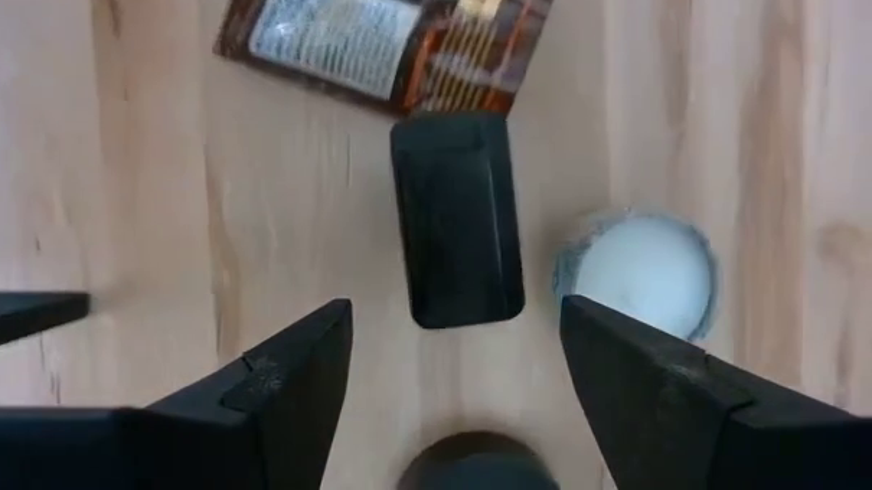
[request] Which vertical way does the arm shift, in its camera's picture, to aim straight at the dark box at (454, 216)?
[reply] up
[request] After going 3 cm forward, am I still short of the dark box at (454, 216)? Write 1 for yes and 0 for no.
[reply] 0
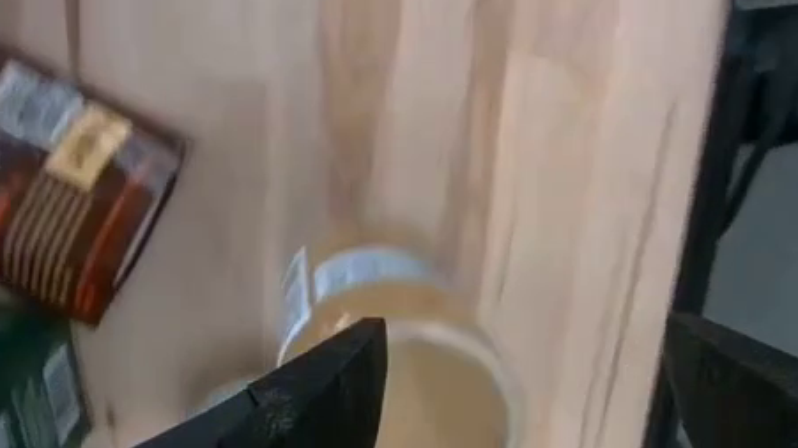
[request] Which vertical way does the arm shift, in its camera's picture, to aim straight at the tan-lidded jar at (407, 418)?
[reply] down
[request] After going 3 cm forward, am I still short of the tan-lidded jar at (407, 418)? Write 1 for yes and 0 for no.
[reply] 0
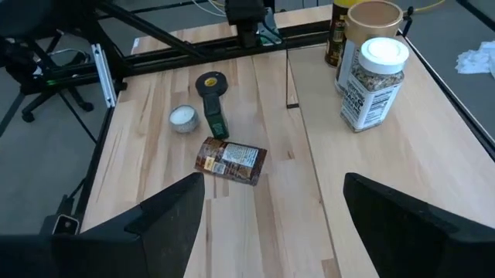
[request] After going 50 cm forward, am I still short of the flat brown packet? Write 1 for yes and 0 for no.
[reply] 0
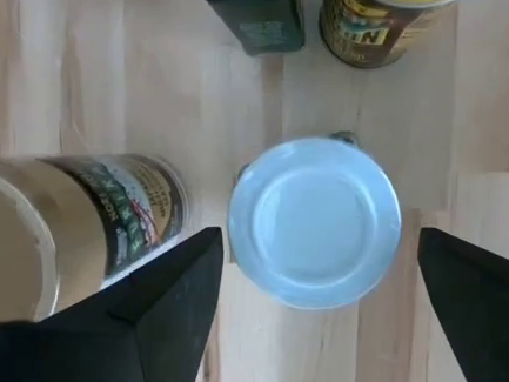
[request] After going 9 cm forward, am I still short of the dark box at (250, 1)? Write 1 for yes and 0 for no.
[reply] 0
